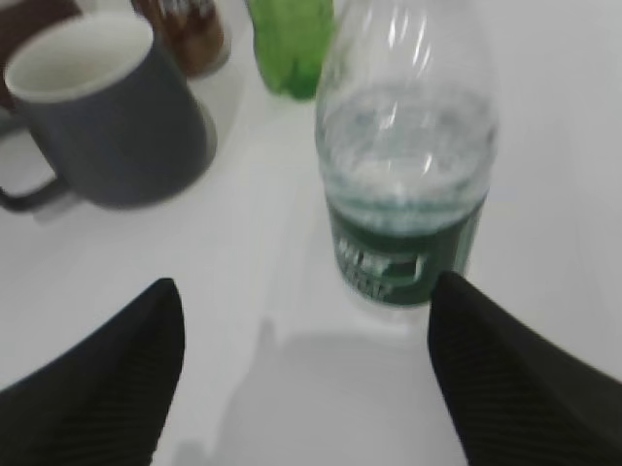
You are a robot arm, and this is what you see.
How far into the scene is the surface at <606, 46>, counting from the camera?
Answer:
About 11.7 inches from the camera.
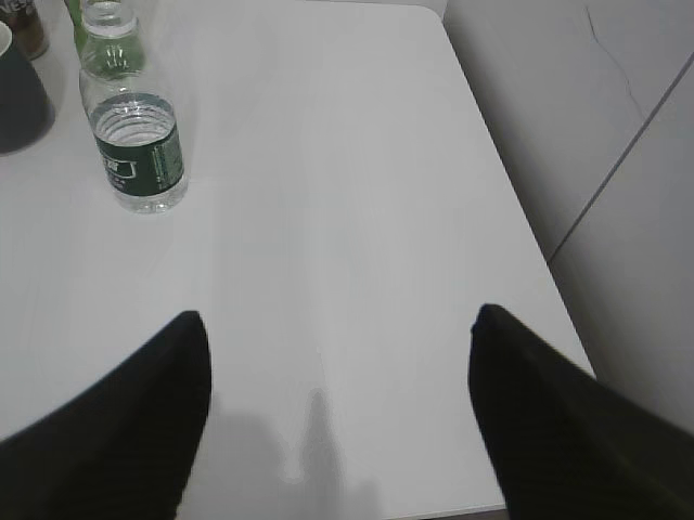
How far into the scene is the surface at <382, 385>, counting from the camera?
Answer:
About 14.4 inches from the camera.
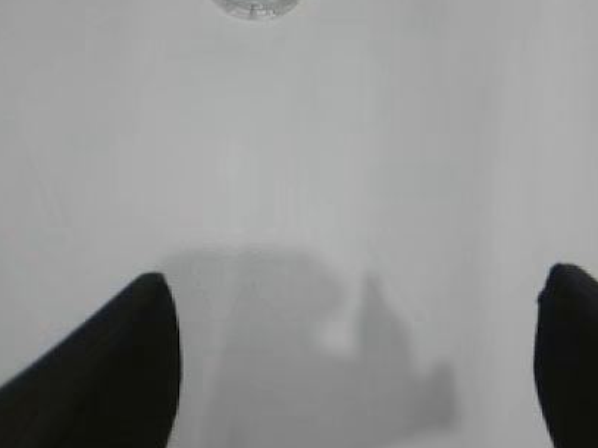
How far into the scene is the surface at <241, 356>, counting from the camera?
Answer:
About 13.3 inches from the camera.
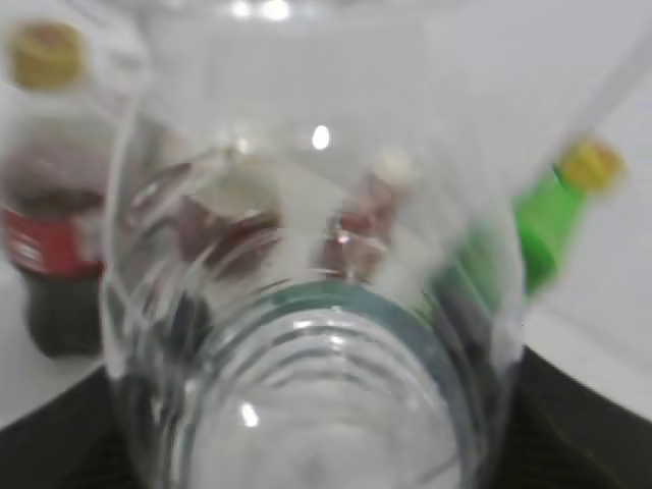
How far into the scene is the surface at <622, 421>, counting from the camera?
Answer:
About 2.7 inches from the camera.
